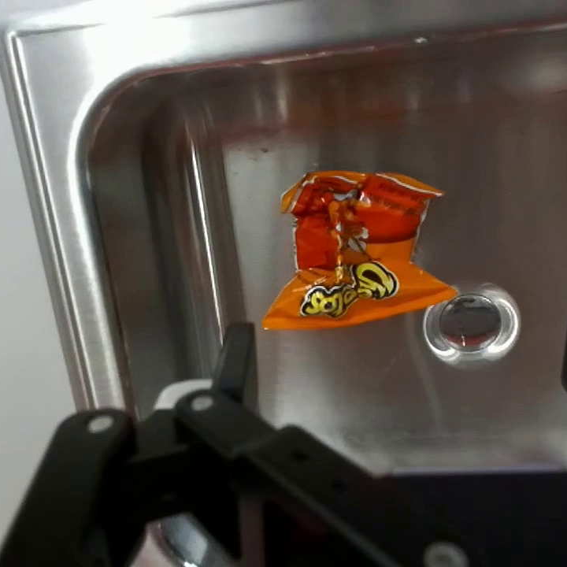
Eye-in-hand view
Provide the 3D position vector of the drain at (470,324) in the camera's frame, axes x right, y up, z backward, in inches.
(4.7, -1.1, -16.0)

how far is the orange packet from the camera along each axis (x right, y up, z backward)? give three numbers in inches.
(1.4, 0.0, -14.0)

